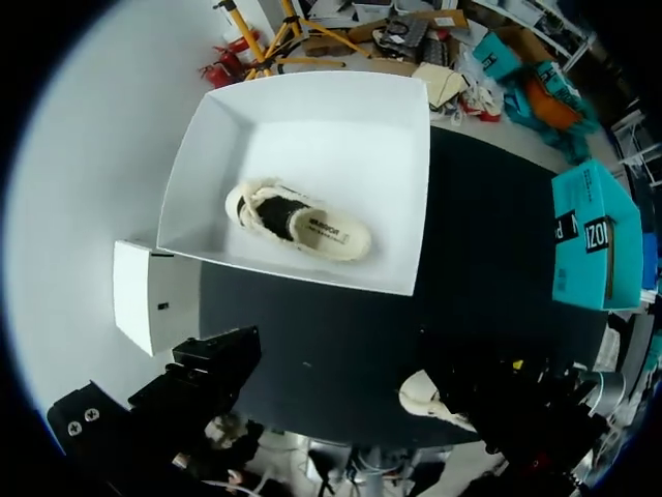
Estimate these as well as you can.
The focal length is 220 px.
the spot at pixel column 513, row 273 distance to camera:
31.8 centimetres
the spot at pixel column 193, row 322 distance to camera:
90.2 centimetres
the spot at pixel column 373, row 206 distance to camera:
35.7 centimetres
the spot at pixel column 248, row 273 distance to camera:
38.2 centimetres
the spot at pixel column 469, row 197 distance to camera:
33.7 centimetres
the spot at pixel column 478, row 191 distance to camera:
33.4 centimetres
